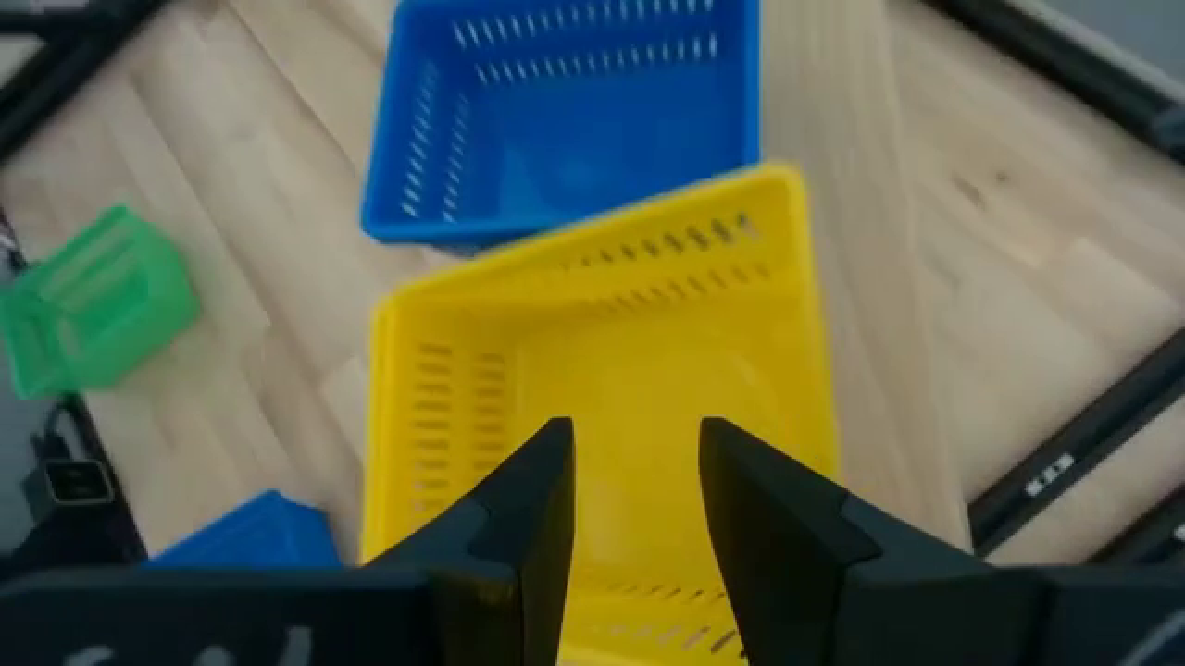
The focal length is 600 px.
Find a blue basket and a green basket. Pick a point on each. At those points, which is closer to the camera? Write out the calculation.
Blue basket: at (569, 104), depth ≈ 28.7 cm
Green basket: at (100, 304), depth ≈ 56.7 cm
Comparison: 28.7 < 56.7
Closer: blue basket
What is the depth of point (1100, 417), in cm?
32.1
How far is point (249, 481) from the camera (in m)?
0.48
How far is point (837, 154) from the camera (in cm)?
25.6
